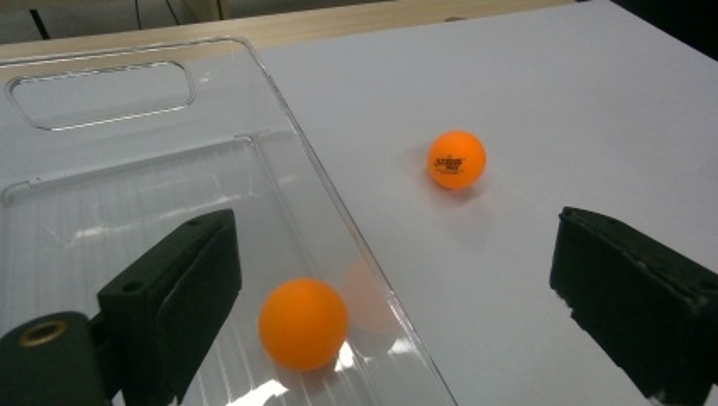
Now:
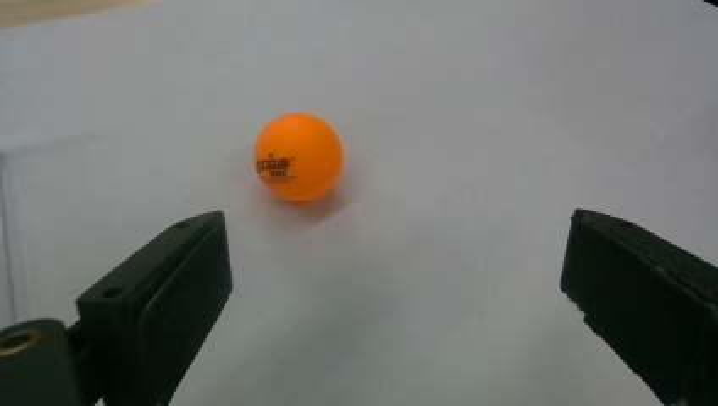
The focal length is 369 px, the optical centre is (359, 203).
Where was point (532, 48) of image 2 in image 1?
[594, 98]
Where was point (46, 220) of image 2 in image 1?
[293, 183]
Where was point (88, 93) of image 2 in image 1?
[294, 103]
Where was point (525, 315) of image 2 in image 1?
hidden
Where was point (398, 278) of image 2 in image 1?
[518, 243]
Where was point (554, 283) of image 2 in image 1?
hidden
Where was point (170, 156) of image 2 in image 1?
[358, 151]
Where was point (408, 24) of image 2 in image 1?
[502, 72]
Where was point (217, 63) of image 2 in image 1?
[373, 89]
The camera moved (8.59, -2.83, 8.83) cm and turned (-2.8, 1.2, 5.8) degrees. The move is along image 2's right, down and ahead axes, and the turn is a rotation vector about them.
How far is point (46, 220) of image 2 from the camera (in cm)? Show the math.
Same point in image 1: (293, 183)
Lens distortion: small
Without the rotation = (293, 183) rotated by (2.8, -1.2, -5.8) degrees = (282, 172)
Disparity in x = 282 - 46 = 236 px
Pixels from centre = 282 - 359 = -77 px
Depth = (focal length * move right - pixels from centre * move ahead) / disparity = (369 * 8.59 - (-77) * 8.83) / 236 = (3169.71 - (-679.91)) / 236 = 3849.62 / 236 = 16.3 cm
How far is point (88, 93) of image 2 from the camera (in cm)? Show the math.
Same point in image 1: (294, 103)
Lens distortion: small
Without the rotation = (294, 103) rotated by (2.8, -1.2, -5.8) degrees = (274, 91)
Disparity in x = 274 - 88 = 186 px
Pixels from centre = 274 - 359 = -85 px
Depth = (focal length * move right - pixels from centre * move ahead) / disparity = (369 * 8.59 - (-85) * 8.83) / 186 = (3169.71 - (-750.55)) / 186 = 3920.26 / 186 = 21.1 cm
